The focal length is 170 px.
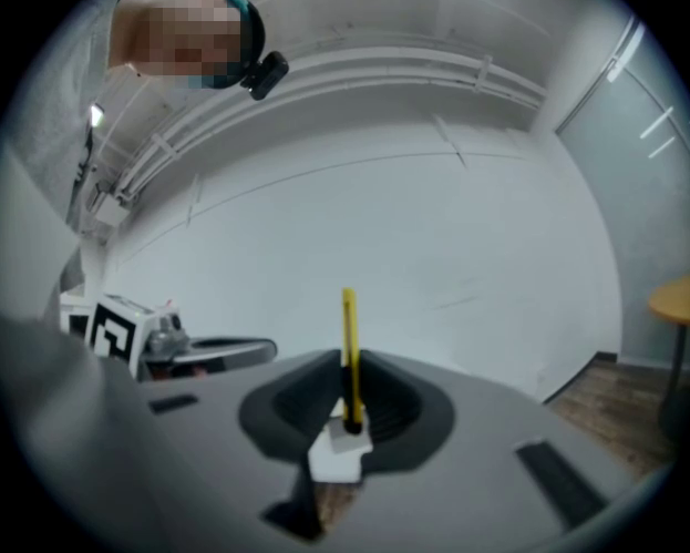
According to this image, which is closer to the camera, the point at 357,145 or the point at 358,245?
the point at 358,245

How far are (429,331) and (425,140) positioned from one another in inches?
56.64

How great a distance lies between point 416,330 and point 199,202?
2067mm

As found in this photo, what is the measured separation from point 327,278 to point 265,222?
0.61 m

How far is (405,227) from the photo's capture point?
935 mm

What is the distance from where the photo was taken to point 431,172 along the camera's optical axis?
3.206ft

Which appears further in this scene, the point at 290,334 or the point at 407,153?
the point at 407,153

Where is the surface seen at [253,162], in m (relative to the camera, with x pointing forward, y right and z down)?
(1.196, -0.827, -1.011)

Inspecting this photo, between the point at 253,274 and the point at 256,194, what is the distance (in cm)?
63.0

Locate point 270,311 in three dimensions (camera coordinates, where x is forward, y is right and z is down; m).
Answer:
(0.946, -0.445, 0.215)

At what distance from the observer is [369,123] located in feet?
3.69

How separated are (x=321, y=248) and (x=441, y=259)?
706 mm

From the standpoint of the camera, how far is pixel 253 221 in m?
1.07

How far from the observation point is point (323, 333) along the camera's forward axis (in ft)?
2.91

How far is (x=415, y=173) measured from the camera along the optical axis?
38.91 inches

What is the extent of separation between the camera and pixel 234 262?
1039 millimetres

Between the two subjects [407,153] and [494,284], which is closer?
[494,284]

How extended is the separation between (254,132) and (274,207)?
116.7cm

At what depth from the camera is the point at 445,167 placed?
971 mm

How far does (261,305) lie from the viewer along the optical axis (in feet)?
3.15

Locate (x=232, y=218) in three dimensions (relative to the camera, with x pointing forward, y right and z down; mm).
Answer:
(1107, -876, -439)
